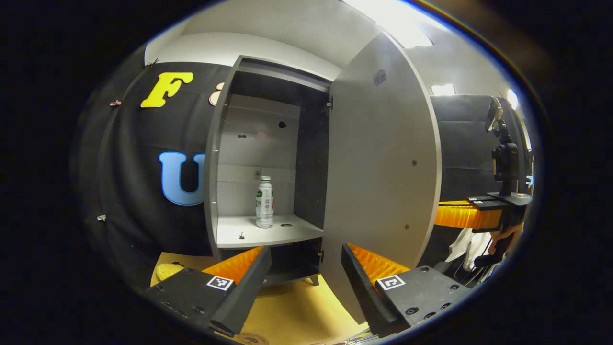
(1) How far does the camera sit from point [179, 195]?
Solution: 60.2 centimetres
(2) Which is nearest the camera out of point [351, 93] and point [253, 208]?
Solution: point [351, 93]
(3) Depth comparison between point [326, 244] and point [363, 114]: which is farther?
Solution: point [326, 244]
